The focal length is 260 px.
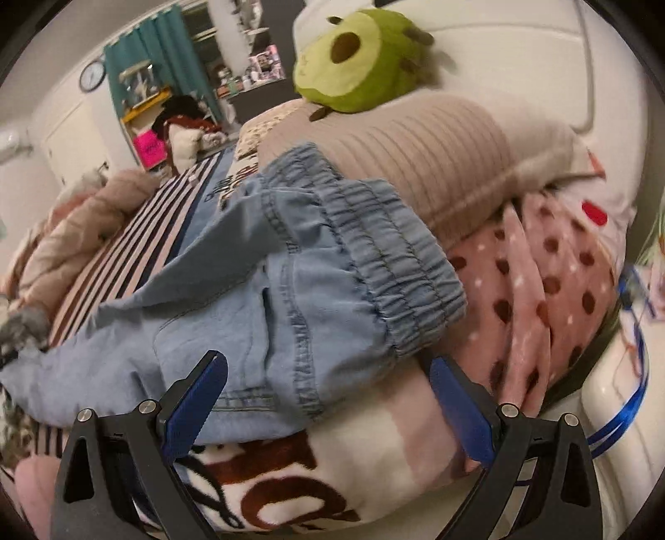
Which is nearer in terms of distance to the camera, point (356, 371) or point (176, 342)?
point (356, 371)

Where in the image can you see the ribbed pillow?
(437, 166)

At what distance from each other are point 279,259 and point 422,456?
157mm

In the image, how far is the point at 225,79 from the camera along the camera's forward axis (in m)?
2.009

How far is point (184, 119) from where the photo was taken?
1508mm

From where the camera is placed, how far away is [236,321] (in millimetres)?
178

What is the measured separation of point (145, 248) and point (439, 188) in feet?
1.997

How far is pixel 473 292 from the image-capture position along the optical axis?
167mm

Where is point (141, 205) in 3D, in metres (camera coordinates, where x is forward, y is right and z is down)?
(0.892, -0.833, -0.349)

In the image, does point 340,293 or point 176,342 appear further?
point 176,342

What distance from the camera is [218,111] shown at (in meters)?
2.207

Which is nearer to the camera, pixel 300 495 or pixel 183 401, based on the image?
pixel 183 401

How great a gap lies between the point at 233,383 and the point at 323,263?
3.66 inches

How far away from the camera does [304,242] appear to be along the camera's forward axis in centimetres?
16.3

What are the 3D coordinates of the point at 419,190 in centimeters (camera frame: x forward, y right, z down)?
(19.1, 7.6, -7.6)

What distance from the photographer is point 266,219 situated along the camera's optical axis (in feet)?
0.550

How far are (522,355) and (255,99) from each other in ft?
5.164

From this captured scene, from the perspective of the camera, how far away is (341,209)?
15.9cm

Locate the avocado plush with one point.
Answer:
[358, 58]
